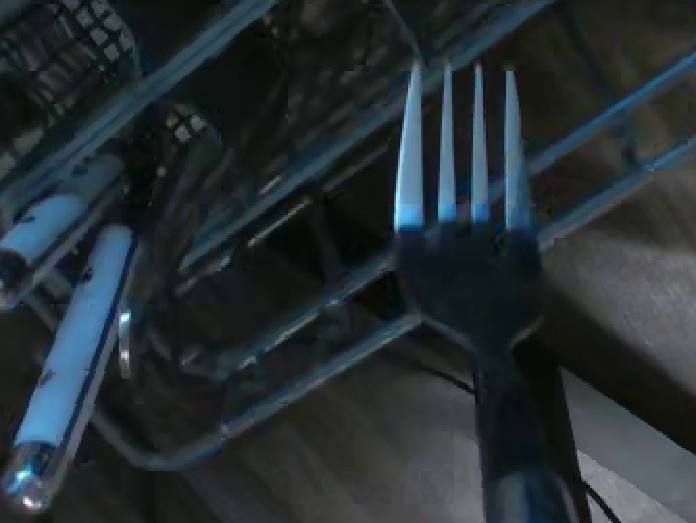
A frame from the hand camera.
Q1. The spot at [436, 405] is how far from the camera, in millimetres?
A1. The camera is 1288 mm from the spot at [436, 405].

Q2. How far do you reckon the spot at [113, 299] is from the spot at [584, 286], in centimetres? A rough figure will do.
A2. Around 92 cm, point to point.

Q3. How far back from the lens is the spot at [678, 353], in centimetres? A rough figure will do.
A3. It's roughly 124 cm from the lens.

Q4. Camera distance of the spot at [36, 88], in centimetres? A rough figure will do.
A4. The spot at [36, 88] sits about 40 cm away.

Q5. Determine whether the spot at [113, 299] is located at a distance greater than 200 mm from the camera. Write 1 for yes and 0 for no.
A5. 1

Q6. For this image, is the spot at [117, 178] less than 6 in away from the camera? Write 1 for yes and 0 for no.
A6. 0

